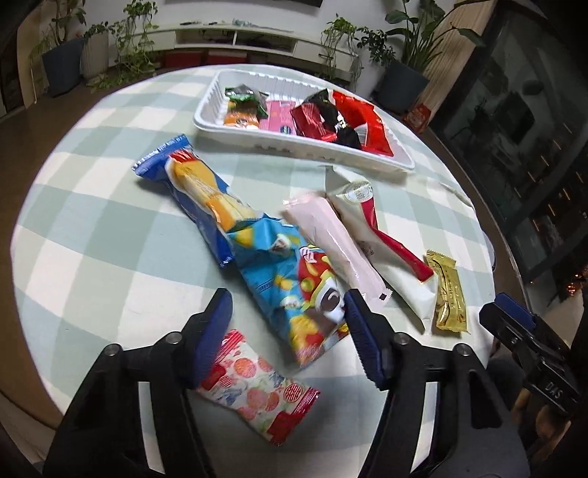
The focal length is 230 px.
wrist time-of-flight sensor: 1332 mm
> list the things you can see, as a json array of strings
["round table", "checked tablecloth", "white tray", "snack packets", "potted plants", "black gripper fingers"]
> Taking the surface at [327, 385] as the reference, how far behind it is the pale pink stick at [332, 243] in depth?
4.1 cm
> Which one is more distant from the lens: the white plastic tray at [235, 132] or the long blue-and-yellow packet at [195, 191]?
the white plastic tray
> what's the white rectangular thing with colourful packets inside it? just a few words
a white plastic tray
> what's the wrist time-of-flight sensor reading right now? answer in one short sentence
the wrist time-of-flight sensor reads 1332 mm.
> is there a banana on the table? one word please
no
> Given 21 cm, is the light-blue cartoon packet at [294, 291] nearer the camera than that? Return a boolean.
true
